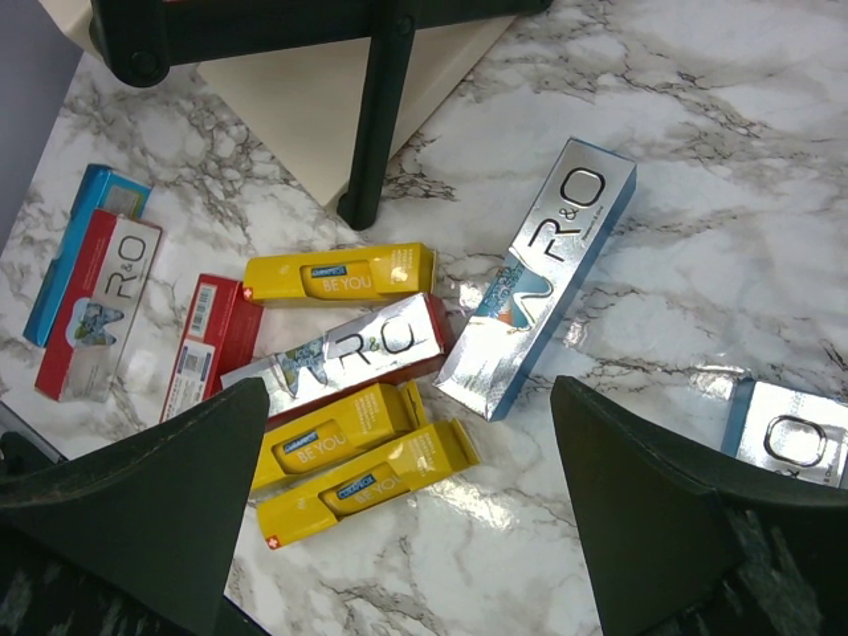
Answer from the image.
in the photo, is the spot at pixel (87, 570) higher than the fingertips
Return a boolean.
false
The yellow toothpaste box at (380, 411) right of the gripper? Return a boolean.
false
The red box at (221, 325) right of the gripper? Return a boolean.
false
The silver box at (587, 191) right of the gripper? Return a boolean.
true
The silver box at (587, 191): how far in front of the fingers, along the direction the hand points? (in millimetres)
191 mm
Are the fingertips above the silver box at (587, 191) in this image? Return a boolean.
false
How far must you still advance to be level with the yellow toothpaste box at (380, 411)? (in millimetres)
107 mm
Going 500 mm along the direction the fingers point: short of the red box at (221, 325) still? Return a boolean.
false
